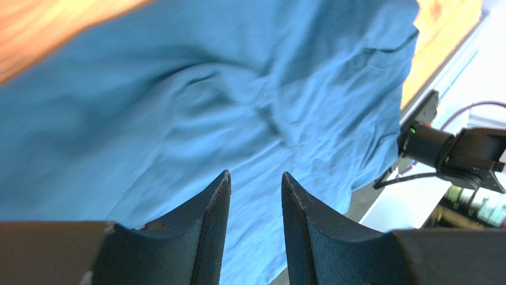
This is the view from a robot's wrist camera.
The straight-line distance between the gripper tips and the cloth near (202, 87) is 0.084 m.
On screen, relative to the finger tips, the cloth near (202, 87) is higher.
